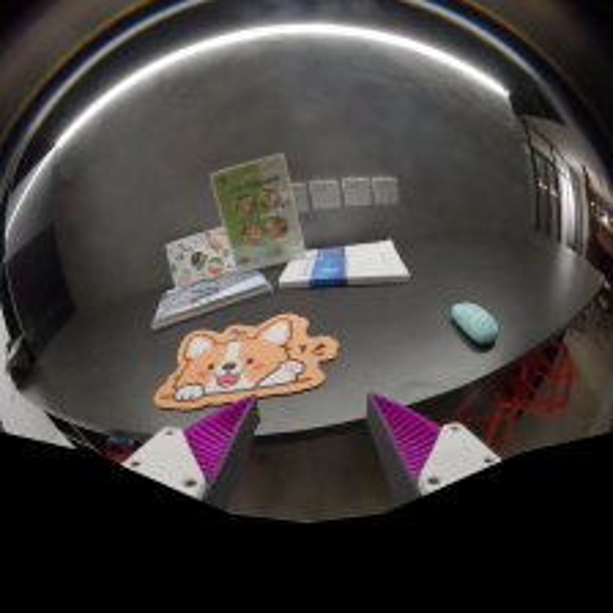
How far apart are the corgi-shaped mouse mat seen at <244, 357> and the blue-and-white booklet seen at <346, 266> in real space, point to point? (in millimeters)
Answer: Best guess: 335 mm.
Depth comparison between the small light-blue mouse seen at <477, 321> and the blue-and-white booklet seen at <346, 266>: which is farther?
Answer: The blue-and-white booklet is the farther one.
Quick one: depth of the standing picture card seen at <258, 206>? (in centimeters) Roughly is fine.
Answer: I'd estimate 61 cm.
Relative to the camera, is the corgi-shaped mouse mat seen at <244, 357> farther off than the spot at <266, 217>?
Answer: No
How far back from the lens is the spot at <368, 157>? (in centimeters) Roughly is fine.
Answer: 64 cm from the camera.
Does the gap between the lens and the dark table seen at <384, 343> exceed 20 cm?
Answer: Yes
